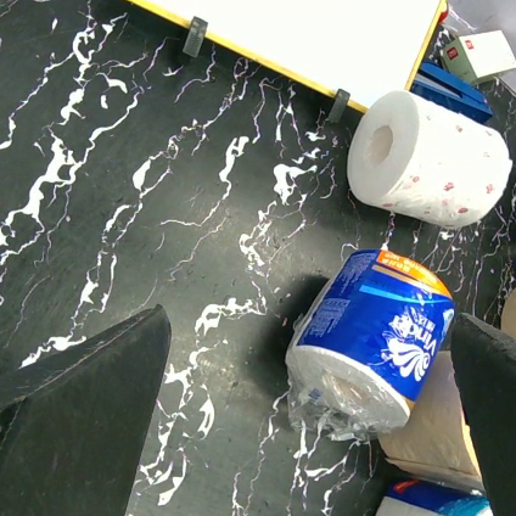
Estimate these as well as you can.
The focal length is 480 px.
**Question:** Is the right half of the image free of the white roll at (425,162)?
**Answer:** No

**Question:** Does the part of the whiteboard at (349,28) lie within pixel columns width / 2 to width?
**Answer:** Yes

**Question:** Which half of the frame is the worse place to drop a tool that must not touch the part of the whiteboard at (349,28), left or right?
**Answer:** Right

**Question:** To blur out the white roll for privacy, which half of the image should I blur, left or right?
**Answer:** Right

